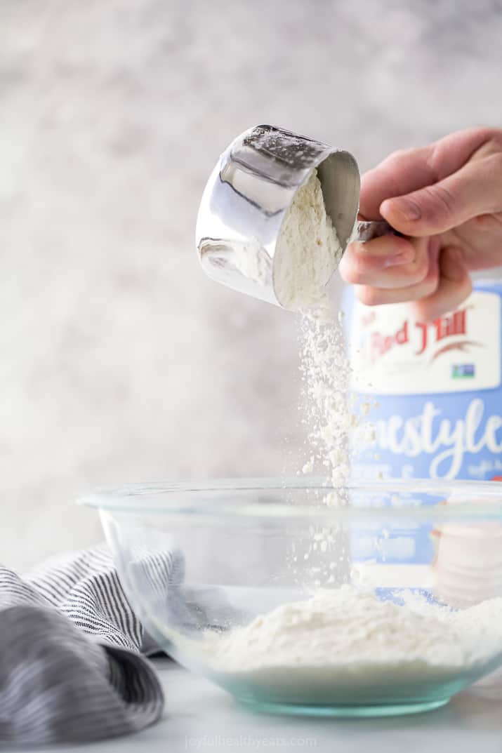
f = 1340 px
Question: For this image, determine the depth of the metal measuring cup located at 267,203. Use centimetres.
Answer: 58.6

